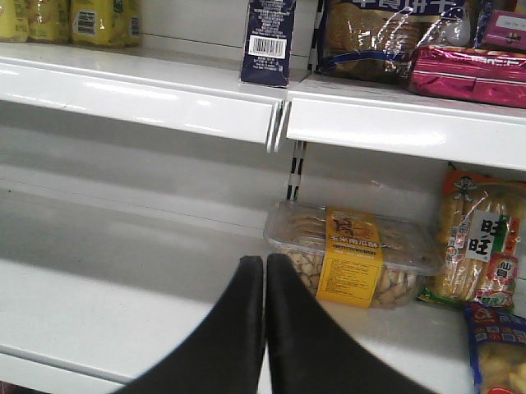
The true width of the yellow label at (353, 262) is 7.2 cm.
